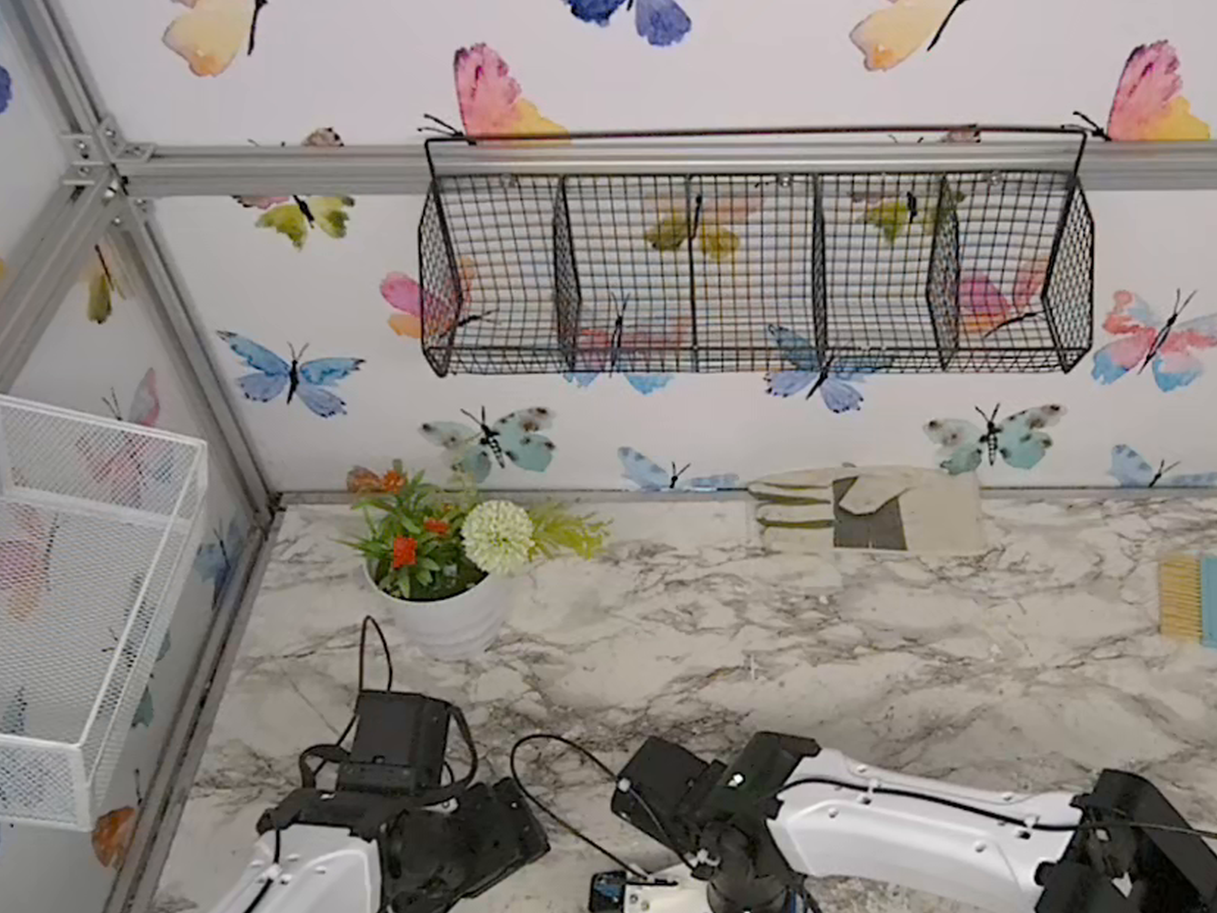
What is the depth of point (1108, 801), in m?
0.551
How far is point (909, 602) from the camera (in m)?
1.151
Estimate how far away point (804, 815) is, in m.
0.633
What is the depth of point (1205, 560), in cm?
117.1
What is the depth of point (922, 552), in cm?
118.4
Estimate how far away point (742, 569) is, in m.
1.175
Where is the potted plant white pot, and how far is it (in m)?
(469, 618), 1.047 m
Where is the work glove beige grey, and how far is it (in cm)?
(916, 509), 122.5 cm
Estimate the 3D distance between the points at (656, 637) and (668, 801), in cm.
40.2
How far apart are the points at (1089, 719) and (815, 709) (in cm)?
26.2
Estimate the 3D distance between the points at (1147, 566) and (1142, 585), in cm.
2.8
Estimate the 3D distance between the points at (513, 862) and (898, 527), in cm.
59.2
